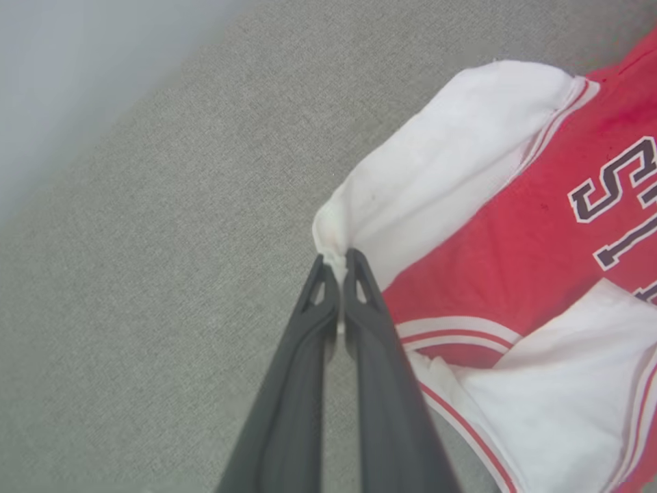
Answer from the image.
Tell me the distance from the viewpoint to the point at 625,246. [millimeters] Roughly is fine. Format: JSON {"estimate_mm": 193}
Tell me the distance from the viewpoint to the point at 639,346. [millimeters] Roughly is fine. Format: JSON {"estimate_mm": 176}
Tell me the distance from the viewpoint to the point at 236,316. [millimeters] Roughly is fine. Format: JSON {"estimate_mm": 244}
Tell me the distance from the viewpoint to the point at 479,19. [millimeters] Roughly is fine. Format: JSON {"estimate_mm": 243}
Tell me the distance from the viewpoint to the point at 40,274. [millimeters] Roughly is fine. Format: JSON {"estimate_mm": 302}
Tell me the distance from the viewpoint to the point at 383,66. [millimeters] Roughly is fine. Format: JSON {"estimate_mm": 254}
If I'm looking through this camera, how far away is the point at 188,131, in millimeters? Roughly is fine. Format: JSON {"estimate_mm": 292}
